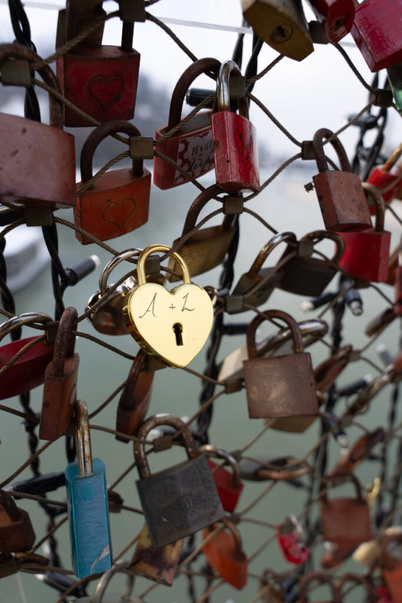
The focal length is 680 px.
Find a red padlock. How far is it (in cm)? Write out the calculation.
Position in the image: (233, 139)
Opposite edges: (224, 62), (240, 190)
Apparent size = sqrt((240 - 224)**2 + (190 - 62)**2) = 129 px
Real size ~ 5.9 cm
Distance from the camera = focal length * real size / apparent size = 680 * 5.9 / 129 = 31.1 cm
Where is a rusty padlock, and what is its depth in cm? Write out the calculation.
Position in the image: (59, 380)
Opposite edges: (51, 440), (70, 307)
Apparent size = sqrt((70 - 51)**2 + (440 - 307)**2) = 134 px
Real size ~ 6.1 cm
Distance from the camera = focal length * real size / apparent size = 680 * 6.1 / 134 = 31.0 cm
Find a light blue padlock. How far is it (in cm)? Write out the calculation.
Position in the image: (88, 504)
Opposite edges: (80, 400), (92, 574)
Apparent size = sqrt((92 - 80)**2 + (574 - 400)**2) = 174 px
Real size ~ 8.1 cm
Distance from the camera = focal length * real size / apparent size = 680 * 8.1 / 174 = 31.7 cm
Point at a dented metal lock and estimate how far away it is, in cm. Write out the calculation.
Position in the image: (176, 489)
Opposite edges: (160, 414), (184, 536)
Apparent size = sqrt((184 - 160)**2 + (536 - 414)**2) = 124 px
Real size ~ 6.6 cm
Distance from the camera = focal length * real size / apparent size = 680 * 6.6 / 124 = 36.2 cm
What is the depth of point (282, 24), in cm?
29.8
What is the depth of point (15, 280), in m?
0.408
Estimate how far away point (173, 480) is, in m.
0.361
